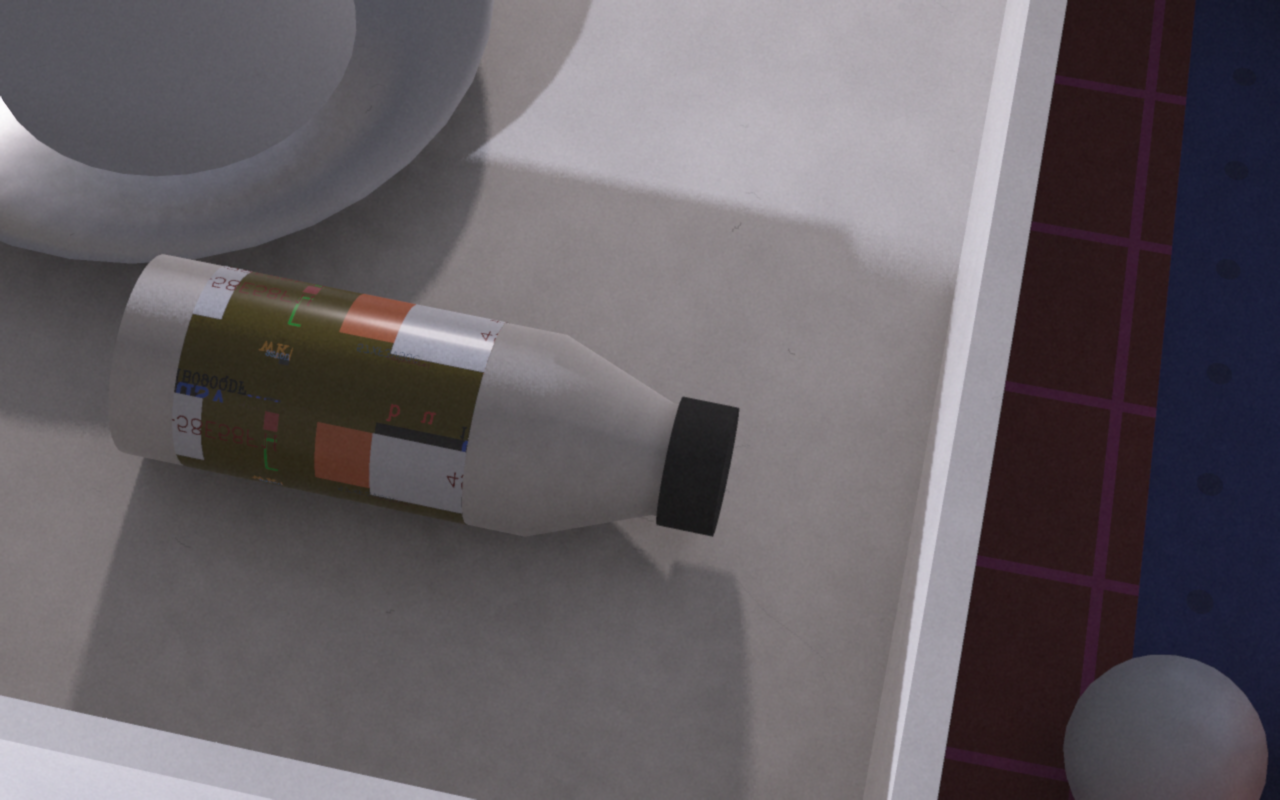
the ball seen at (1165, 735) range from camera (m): 0.478
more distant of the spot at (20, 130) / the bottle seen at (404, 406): spot at (20, 130)
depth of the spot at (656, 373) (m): 0.568
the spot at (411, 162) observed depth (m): 0.599
